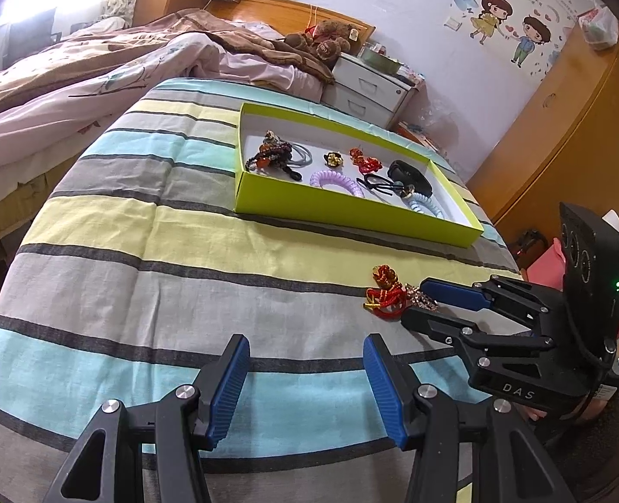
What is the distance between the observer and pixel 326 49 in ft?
3.441

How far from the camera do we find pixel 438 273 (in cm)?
23.3

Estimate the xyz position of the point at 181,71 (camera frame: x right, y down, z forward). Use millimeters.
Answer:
(-342, -495, 534)

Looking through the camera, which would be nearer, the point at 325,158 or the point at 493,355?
the point at 493,355

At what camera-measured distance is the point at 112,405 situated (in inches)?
2.27

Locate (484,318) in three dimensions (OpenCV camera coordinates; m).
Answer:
(0.177, 0.065, 0.219)

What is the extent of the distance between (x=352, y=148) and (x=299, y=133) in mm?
66

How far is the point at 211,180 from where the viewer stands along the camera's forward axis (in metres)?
0.194

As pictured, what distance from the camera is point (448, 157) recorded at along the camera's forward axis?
1.521 m

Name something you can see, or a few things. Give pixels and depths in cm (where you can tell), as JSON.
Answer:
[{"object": "rumpled quilt", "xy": [95, 80]}, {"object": "red ornament", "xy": [385, 292], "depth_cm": 17.2}, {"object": "wooden wardrobe", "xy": [571, 141]}]

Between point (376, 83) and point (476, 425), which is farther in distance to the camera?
point (376, 83)

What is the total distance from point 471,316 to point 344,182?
179mm

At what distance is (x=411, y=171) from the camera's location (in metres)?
0.335

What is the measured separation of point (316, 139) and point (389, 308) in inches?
8.66

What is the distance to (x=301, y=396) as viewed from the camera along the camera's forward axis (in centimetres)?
11.8

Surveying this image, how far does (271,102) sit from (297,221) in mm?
260

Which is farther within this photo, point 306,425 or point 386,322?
point 386,322

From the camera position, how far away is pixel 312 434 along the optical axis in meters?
0.106
